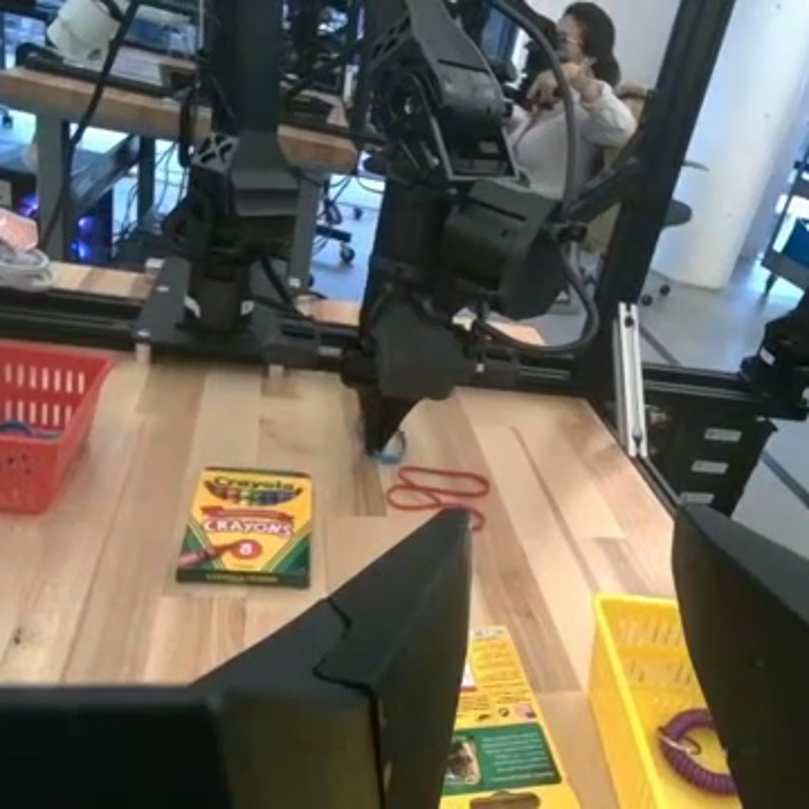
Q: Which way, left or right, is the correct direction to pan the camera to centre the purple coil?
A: Right
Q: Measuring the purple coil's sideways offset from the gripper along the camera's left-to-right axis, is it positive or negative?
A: Positive
